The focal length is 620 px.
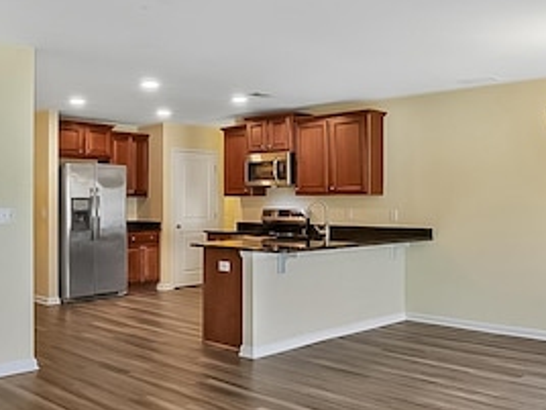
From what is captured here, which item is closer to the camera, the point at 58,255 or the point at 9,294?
the point at 9,294

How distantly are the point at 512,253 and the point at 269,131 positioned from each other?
3.25 m

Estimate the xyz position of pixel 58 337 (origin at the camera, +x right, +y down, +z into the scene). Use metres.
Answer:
(-2.02, 1.24, 5.76)

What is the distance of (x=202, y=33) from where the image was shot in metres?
4.19

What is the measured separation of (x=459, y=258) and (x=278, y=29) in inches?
133

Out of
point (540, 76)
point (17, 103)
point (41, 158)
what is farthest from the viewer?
point (41, 158)

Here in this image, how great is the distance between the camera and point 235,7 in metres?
3.63

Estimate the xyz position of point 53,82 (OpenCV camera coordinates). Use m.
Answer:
(-2.13, -1.19, 5.90)

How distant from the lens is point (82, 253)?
774 cm

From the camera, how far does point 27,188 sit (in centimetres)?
464

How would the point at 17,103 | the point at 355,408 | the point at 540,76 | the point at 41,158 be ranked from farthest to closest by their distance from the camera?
the point at 41,158 → the point at 540,76 → the point at 17,103 → the point at 355,408

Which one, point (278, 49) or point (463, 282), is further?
point (463, 282)

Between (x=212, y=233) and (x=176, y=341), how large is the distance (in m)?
2.19

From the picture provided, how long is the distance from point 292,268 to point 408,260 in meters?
1.81

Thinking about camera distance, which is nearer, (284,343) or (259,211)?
(284,343)

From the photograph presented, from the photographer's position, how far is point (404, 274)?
6747mm

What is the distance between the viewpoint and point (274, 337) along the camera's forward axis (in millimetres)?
5299

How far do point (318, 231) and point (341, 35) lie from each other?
329cm

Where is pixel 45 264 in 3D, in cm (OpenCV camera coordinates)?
(-284, 73, 764)

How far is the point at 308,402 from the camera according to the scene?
397 cm

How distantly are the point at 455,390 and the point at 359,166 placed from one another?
317 cm

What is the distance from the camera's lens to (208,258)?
5.62 metres

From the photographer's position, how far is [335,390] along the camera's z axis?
13.9ft
